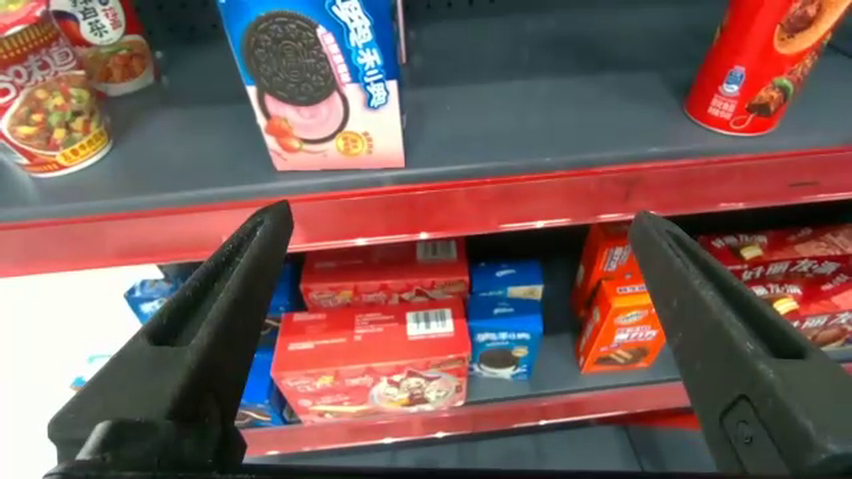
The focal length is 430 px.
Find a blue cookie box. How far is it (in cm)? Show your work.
Location: (510, 280)
Endpoints: (471, 280), (542, 280)
Apparent size = 542 - 471 = 71 px
Physical size ~ 9.8 cm
Distance = focal length * physical size / apparent size = 430 * 9.8 / 71 = 59.4 cm
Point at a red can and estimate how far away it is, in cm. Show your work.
Location: (774, 35)
Endpoints: (719, 29), (803, 78)
Apparent size = sqrt((803 - 719)**2 + (78 - 29)**2) = 97 px
Physical size ~ 6.8 cm
Distance = focal length * physical size / apparent size = 430 * 6.8 / 97 = 30.1 cm
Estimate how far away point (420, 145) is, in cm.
34.0
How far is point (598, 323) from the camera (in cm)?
58.4
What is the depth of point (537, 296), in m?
0.60
